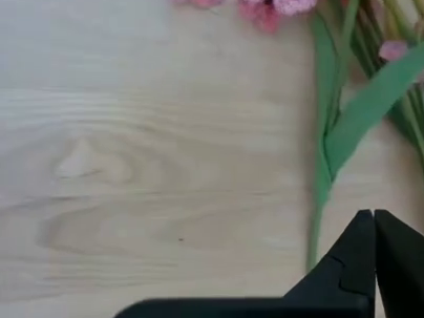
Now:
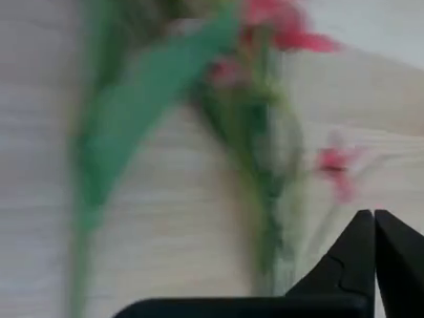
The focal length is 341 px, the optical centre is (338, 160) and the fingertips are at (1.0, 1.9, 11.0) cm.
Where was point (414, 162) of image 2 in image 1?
out of view
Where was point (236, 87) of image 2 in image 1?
[417, 88]
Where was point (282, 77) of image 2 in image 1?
out of view
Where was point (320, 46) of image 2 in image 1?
out of view
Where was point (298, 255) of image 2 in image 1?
out of view
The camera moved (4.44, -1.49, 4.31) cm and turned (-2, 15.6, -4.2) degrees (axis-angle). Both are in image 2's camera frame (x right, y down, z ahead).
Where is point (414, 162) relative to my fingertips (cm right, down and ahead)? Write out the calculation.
Match in image 1: out of view, so can't triangulate
Estimated depth ~ 27.2 cm
Right of the camera = (x - centre x) * depth / focal length = (414 - 338) * 27.2 / 341 = 6.1 cm
Down from the camera = (y - centre y) * depth / focal length = (162 - 160) * 27.2 / 341 = 0.2 cm
Offset = (right, down, depth) - fingertips = (6.1, 0.2, 27.2) - (1.0, 1.9, 11.0) = (5.1, -1.7, 16.2) cm
Between the fingers? no
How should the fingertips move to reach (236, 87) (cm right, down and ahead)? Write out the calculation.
Match in image 1: (417, 88)
Lens distortion: small
Without the rotation = (417, 88) rotated by (2, -15.6, 4.2) degrees = (328, 80)
Disparity in x = 328 - 236 = 92 px
Pixels from centre = 328 - 338 = -10 px
Depth = (focal length * move right - pixels from centre * move ahead) / disparity = (341 * 4.44 - (-10) * 4.31) / 92 = (1514.04 - (-43.1)) / 92 = 1557.14 / 92 = 16.9 cm
Right of the camera = (x - centre x) * depth / focal length = (236 - 338) * 16.9 / 341 = -5.1 cm
Down from the camera = (y - centre y) * depth / focal length = (87 - 160) * 16.9 / 341 = -3.6 cm
Offset = (right, down, depth) - fingertips = (-5.1, -3.6, 16.9) - (1.0, 1.9, 11.0) = (-6.1, -5.5, 5.9) cm
Between the fingers? no
